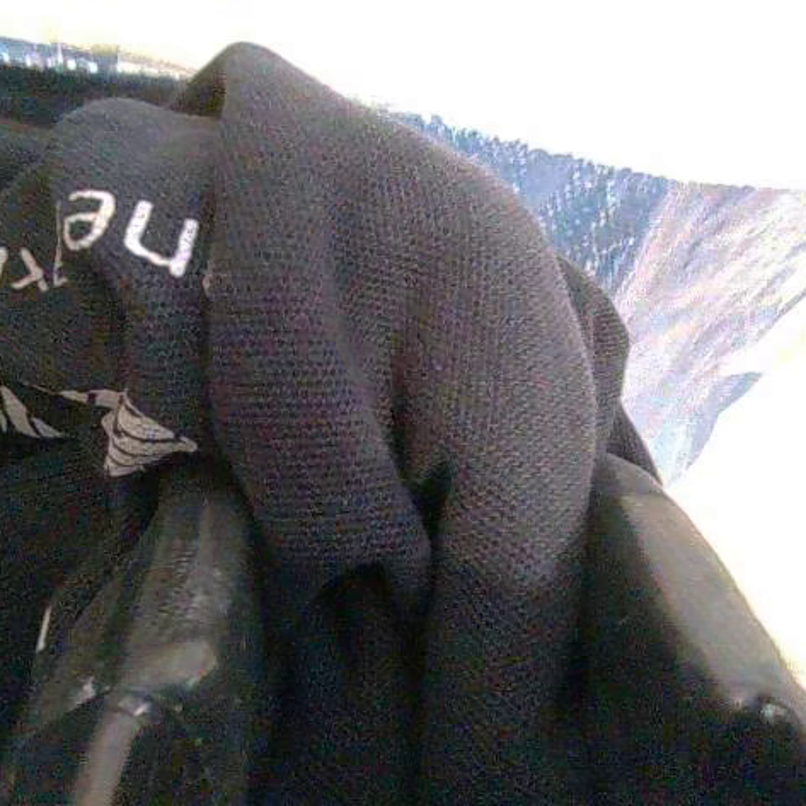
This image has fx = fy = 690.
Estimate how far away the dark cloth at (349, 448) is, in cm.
7.6
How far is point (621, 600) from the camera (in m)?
0.07
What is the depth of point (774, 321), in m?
0.35
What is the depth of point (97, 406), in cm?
8.4
